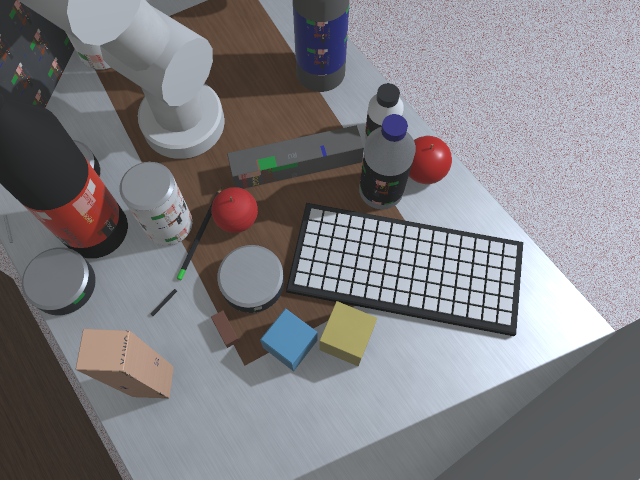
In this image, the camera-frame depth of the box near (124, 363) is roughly 57.5 centimetres.
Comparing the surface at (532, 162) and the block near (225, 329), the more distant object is the surface at (532, 162).
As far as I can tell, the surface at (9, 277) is 174.1 centimetres from the camera.
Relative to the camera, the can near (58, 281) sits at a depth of 77.0 centimetres.
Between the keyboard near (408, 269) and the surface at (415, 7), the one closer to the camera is the keyboard near (408, 269).
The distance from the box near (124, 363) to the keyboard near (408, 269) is 38.4 centimetres.
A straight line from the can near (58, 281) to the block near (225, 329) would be 22.3 centimetres long.
